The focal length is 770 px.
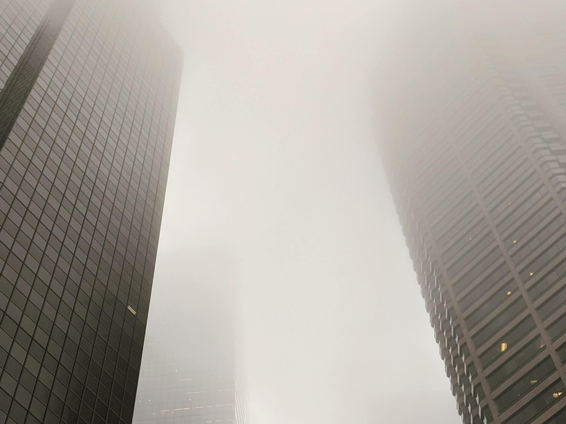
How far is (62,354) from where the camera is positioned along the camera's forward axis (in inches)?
3070

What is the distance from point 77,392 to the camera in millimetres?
77234

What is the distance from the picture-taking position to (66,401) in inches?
2932

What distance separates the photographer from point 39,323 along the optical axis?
77.7 m
